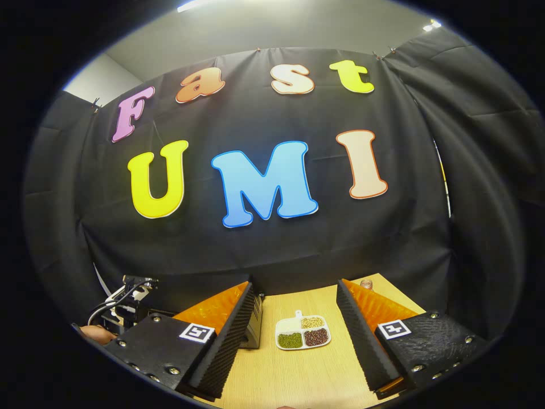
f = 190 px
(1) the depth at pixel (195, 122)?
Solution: 590 mm
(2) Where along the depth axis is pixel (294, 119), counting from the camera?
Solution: 595 mm
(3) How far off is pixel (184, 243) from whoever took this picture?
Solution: 630 mm
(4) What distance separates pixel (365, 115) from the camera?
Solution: 586 mm
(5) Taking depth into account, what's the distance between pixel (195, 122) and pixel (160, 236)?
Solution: 518 mm
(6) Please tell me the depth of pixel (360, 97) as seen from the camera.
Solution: 583 mm
